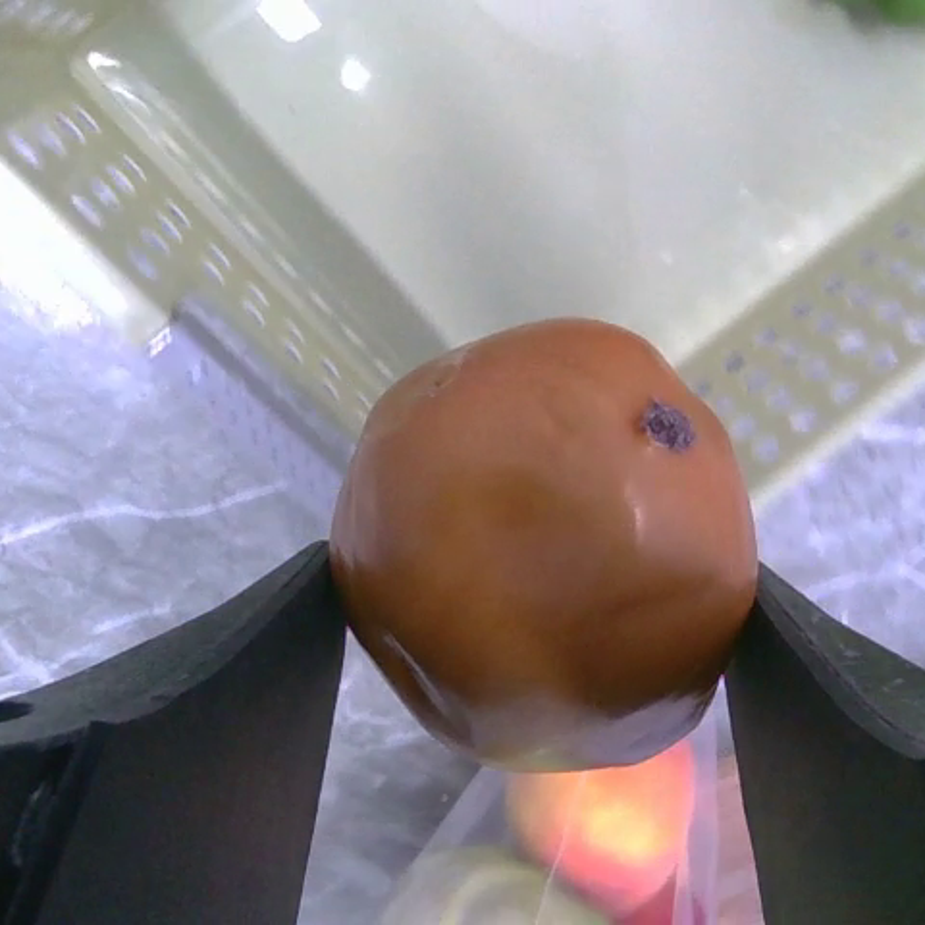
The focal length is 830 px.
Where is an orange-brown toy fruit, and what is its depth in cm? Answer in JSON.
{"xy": [540, 534], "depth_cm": 10.2}
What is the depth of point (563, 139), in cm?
26.5
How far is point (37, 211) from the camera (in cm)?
16.1
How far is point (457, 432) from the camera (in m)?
0.102
